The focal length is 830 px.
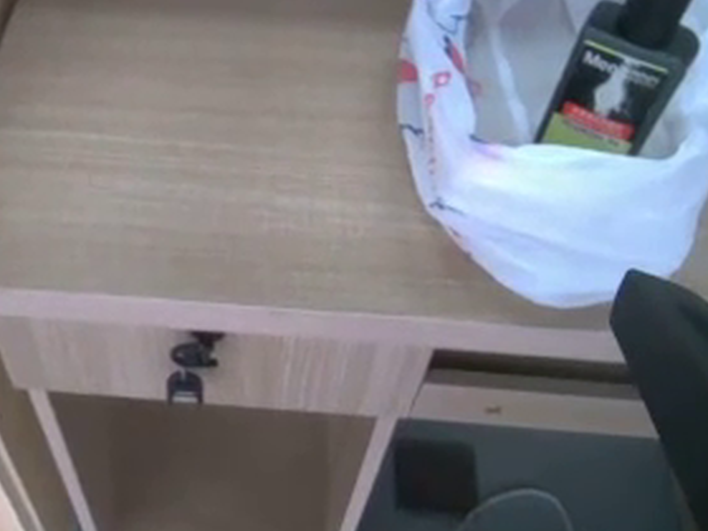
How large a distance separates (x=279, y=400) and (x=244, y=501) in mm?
476

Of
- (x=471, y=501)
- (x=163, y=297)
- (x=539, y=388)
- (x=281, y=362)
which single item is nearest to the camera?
(x=163, y=297)

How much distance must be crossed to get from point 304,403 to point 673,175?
276 mm

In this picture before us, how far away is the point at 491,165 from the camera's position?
45.5 cm

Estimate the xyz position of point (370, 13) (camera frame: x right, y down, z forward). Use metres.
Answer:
(0.010, -0.191, 0.670)

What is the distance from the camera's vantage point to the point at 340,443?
914mm

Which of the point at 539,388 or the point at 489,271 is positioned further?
the point at 539,388

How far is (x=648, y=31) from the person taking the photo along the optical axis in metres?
0.509

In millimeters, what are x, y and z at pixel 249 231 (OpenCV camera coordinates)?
(-65, -20, 515)

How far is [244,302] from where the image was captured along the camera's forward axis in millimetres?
481

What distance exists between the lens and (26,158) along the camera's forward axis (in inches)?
20.79

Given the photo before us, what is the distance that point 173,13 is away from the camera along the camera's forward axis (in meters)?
0.641

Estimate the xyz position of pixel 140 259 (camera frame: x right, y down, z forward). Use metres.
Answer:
(-0.127, -0.004, 0.488)

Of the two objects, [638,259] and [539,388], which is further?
[539,388]

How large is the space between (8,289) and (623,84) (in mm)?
377

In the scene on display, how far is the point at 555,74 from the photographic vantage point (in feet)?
2.115

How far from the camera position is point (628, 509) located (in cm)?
122.2

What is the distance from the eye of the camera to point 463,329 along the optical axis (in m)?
0.498

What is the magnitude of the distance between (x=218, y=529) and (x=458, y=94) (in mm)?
684

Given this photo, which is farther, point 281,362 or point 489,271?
point 281,362

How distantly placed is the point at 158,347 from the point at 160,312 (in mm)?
51

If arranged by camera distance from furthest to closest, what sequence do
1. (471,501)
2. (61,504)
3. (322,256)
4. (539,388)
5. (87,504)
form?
(471,501) → (61,504) → (87,504) → (539,388) → (322,256)

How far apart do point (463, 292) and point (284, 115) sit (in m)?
0.180
